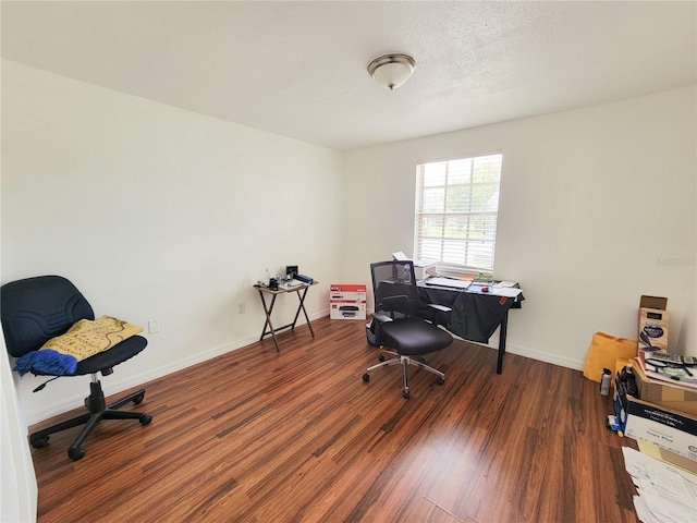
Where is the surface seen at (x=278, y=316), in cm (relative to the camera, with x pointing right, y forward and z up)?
(-90, 374, -71)

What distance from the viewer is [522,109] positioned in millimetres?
2676

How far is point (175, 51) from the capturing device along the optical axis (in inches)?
68.8

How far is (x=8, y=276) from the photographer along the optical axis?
6.33ft

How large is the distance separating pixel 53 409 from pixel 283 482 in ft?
6.16

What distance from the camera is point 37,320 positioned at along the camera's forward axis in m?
1.89

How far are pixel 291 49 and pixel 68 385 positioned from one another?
2.86 meters

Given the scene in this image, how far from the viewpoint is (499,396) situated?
2.42 m

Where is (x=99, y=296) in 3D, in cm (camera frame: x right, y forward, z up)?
(-199, 232, -28)

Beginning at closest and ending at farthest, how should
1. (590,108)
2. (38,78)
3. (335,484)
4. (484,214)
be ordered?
(335,484), (38,78), (590,108), (484,214)

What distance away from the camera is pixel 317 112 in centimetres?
274

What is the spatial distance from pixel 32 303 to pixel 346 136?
3.21m

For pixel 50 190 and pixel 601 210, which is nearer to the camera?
pixel 50 190

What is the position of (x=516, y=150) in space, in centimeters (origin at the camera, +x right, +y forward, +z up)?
(172, 298, 113)

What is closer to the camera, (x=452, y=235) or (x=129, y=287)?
(x=129, y=287)

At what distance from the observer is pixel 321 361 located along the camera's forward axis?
3.00 metres

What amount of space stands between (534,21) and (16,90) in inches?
123

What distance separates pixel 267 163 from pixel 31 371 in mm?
2627

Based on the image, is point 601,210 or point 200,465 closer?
point 200,465

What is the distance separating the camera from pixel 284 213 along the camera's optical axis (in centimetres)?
368

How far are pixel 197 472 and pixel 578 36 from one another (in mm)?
3268

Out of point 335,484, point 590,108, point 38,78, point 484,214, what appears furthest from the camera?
point 484,214

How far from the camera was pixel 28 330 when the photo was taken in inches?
72.6
